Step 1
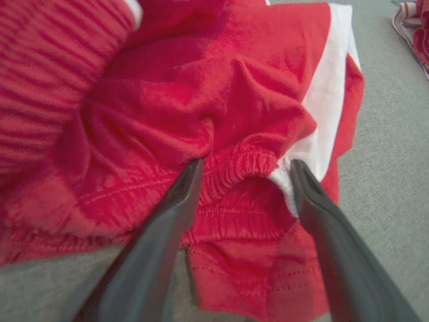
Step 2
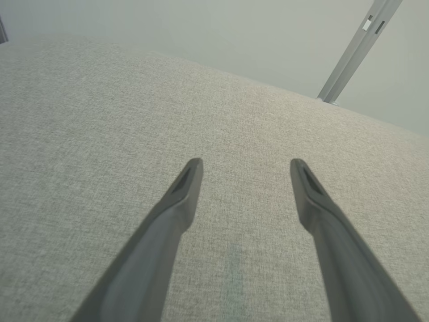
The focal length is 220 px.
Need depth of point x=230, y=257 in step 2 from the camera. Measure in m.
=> about 0.148 m
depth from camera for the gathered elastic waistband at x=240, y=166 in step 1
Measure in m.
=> about 0.094 m
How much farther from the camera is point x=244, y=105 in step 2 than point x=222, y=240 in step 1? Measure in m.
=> 0.181 m
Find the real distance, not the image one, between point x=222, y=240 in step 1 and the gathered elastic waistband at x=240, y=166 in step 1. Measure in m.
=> about 0.033 m
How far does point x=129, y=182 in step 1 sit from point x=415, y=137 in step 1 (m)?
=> about 0.240 m
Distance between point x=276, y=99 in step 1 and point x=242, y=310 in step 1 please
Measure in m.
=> about 0.092 m
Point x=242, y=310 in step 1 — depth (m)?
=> about 0.091 m
